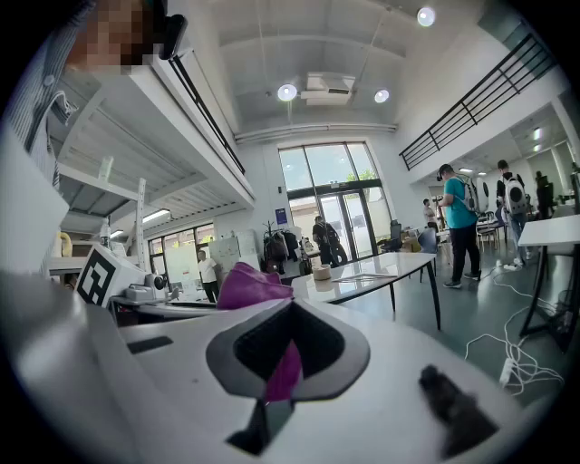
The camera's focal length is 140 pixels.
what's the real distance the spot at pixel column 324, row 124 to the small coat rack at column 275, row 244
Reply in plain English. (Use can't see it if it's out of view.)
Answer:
distance from the spot at pixel column 324, row 124 to the small coat rack at column 275, row 244 is roughly 14.3 feet
